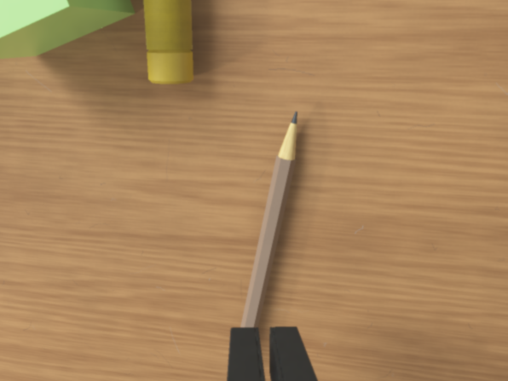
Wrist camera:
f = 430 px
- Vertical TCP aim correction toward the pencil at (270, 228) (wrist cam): Up
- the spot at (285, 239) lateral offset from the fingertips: Right by 0.5 in
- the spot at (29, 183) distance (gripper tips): 5.0 in
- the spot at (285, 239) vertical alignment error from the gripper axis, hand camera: Up by 0.6 in
